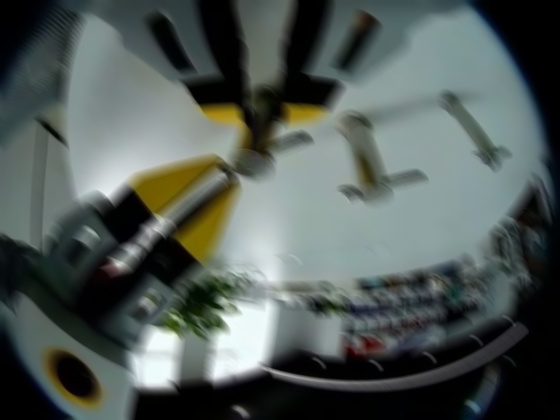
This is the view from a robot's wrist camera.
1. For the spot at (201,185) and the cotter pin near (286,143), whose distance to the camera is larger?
The spot at (201,185)
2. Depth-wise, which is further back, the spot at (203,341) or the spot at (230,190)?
The spot at (203,341)
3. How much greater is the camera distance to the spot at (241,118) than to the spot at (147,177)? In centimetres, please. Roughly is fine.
2 cm
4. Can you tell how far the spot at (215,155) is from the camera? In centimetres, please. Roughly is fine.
18 cm
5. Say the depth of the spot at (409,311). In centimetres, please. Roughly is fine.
299 cm
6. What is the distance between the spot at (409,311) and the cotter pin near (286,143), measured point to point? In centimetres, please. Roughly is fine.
524 cm
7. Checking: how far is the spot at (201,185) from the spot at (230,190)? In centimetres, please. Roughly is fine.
15 cm
